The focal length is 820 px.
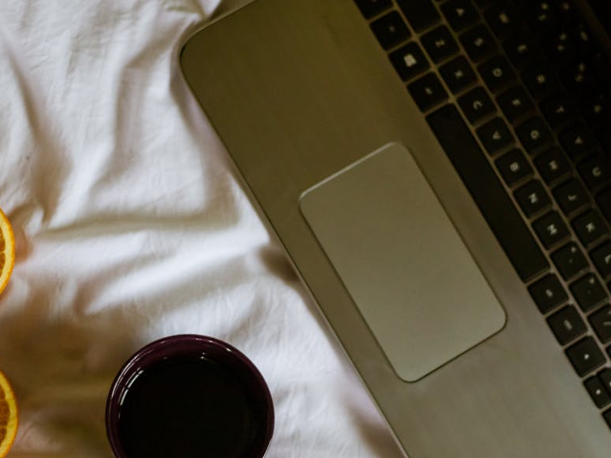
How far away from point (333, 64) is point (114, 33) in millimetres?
170

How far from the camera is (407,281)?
555 mm

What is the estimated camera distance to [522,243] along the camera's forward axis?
1.82ft

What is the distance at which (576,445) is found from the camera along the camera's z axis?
0.55m

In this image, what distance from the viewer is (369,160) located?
0.56 meters

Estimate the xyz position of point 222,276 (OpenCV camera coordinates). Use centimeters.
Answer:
(-6, 4, 61)

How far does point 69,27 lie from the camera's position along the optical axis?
610 mm

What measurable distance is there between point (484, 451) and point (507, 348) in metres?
0.07

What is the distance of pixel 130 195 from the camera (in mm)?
605

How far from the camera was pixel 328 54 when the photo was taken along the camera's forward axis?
1.87 feet

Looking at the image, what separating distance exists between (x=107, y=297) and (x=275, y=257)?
13cm

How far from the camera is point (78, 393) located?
0.58m

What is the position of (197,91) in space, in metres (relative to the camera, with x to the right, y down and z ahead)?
(-0.08, -0.10, 0.57)

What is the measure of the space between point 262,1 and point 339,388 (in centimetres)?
29

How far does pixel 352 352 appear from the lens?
0.55 meters

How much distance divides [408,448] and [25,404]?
0.89ft

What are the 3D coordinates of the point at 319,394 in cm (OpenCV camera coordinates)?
(1, 12, 61)

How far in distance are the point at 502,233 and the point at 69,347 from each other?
12.5 inches
